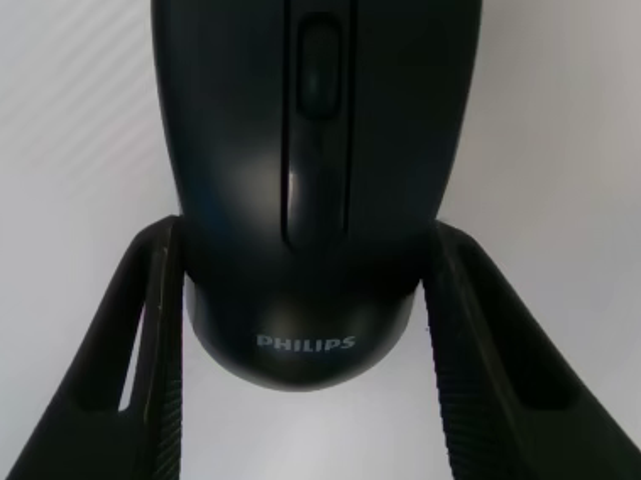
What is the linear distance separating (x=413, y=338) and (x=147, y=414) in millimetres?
147

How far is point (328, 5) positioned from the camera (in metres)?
0.089

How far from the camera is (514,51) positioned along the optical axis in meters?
0.164

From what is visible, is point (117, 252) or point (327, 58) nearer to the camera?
point (327, 58)

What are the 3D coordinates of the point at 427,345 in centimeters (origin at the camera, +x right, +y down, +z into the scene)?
(3.9, 4.0, 21.1)

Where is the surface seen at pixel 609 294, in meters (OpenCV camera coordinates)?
(0.103, 0.020, 0.208)

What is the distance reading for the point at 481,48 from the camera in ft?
0.534

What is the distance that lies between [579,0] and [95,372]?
15.7 cm

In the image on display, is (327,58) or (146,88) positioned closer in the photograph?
(327,58)

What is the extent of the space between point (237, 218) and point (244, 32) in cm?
3.2

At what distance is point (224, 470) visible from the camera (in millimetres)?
233

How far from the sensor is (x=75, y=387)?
0.078m

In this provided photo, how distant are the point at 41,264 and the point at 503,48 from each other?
16.1 cm

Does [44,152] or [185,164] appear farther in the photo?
[44,152]

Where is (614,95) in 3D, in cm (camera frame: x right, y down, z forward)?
(8.6, -4.2, 17.4)

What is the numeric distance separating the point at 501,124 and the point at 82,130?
0.127m

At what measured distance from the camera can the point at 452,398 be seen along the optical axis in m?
0.103

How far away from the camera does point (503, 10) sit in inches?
6.25

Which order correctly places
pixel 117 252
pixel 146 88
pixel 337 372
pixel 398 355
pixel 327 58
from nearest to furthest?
pixel 327 58
pixel 337 372
pixel 146 88
pixel 117 252
pixel 398 355

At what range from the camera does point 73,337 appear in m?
0.194

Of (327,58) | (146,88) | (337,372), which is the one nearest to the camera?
(327,58)

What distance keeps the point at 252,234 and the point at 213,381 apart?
12.5cm

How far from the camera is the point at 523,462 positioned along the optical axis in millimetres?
73
